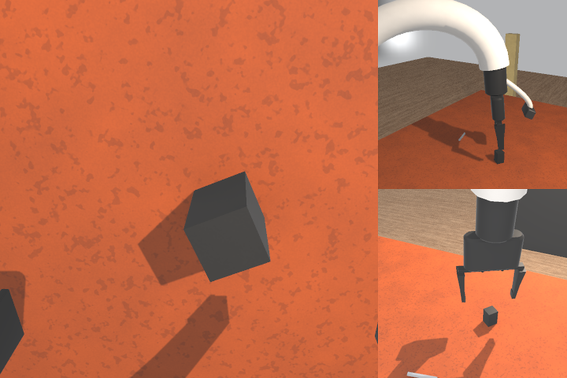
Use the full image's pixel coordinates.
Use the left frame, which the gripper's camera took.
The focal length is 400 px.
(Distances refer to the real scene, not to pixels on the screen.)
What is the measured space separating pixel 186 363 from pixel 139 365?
2.3cm

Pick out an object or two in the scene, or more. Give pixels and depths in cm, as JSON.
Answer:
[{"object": "block", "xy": [227, 227], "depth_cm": 12.6}]

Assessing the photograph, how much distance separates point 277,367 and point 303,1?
0.520 ft

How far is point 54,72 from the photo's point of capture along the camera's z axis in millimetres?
147

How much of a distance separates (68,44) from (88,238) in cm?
7.6

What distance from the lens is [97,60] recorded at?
144 mm

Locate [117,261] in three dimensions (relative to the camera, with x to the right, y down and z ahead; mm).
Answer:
(-30, 31, 174)

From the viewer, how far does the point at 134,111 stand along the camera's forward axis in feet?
0.490

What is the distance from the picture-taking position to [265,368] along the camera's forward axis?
0.188 m

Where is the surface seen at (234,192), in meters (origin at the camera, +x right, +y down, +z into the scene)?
(0.016, 0.001, 0.137)

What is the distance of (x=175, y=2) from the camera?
134 millimetres

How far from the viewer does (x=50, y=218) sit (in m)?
0.170

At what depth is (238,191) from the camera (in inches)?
5.38

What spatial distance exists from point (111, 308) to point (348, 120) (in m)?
0.129

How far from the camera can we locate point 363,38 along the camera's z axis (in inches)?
5.13
